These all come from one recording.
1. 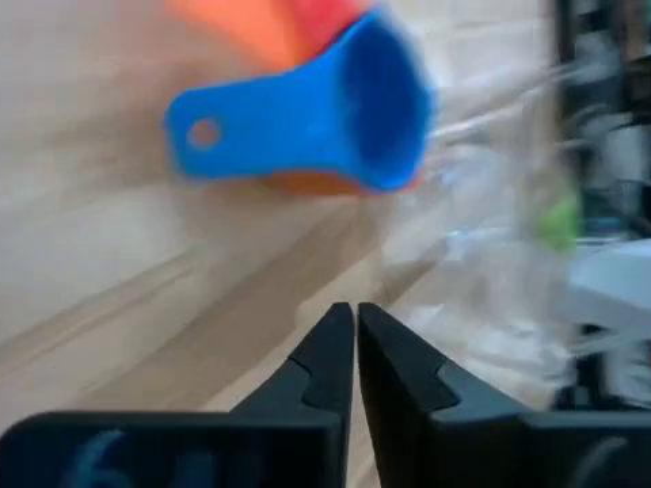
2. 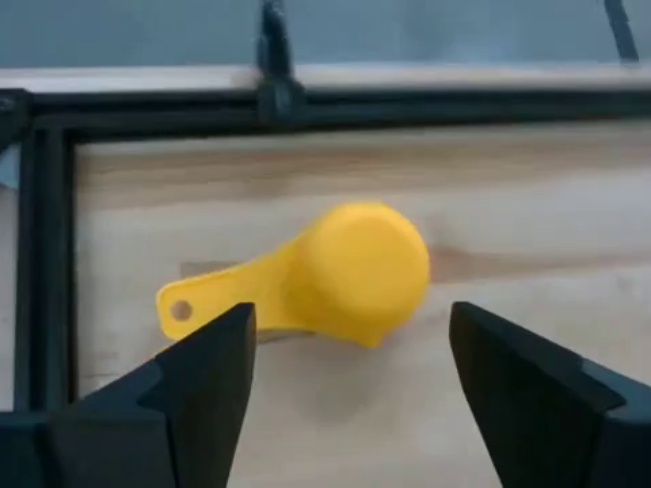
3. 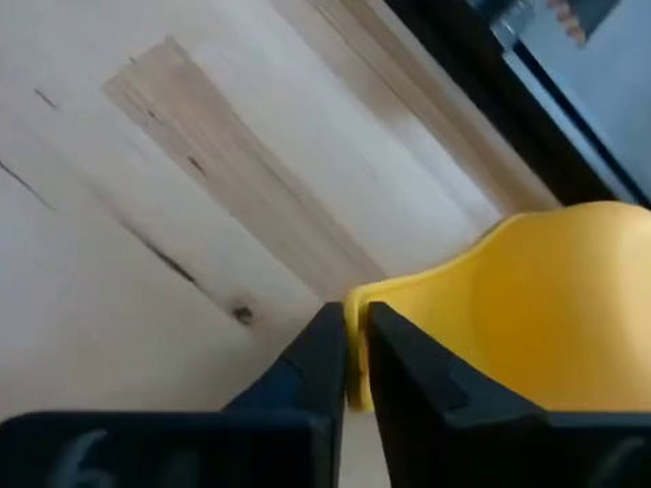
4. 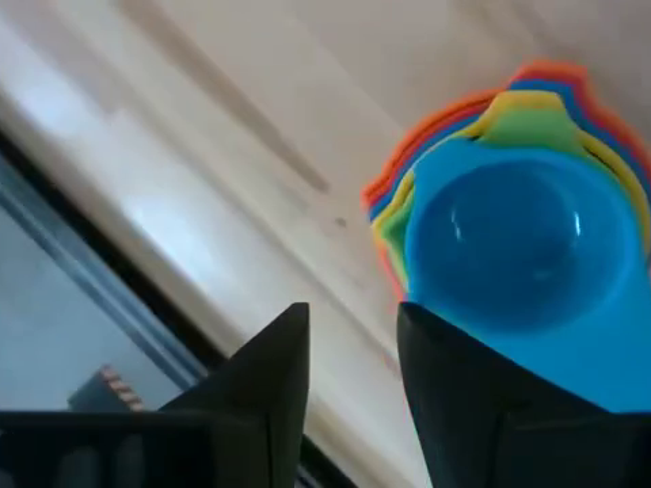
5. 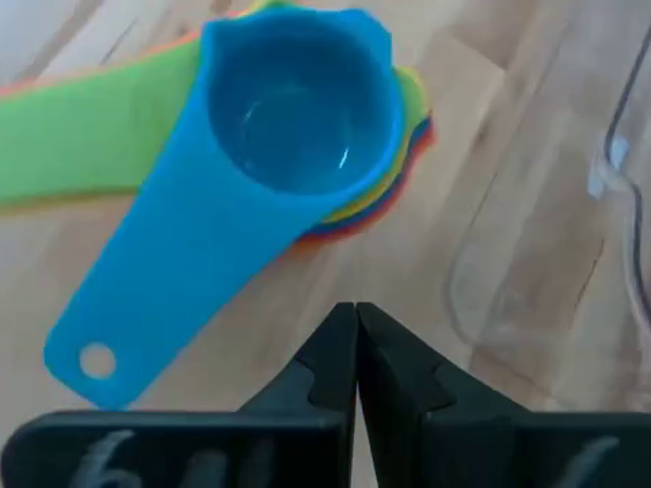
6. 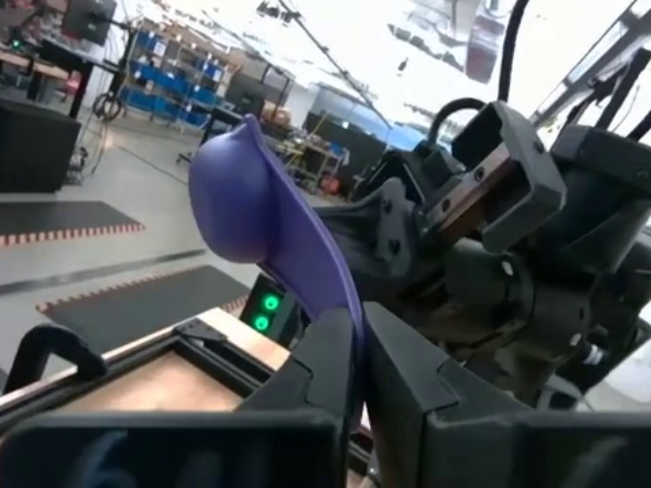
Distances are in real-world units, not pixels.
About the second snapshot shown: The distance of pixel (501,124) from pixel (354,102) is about 10.0 centimetres.
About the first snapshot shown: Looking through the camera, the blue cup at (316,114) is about 16.9 centimetres away.
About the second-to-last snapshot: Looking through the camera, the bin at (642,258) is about 23.8 centimetres away.
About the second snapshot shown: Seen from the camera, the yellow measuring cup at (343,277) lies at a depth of 20.1 centimetres.
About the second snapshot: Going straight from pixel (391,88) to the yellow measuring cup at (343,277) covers 12.8 centimetres.
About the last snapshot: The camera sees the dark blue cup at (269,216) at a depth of 13.3 centimetres.
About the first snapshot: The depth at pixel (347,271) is 28.1 centimetres.
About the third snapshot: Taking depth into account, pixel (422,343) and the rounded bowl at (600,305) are 6.4 centimetres apart.
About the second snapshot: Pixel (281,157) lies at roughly 25.3 centimetres from the camera.
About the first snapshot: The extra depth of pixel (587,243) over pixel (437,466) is 60.5 centimetres.
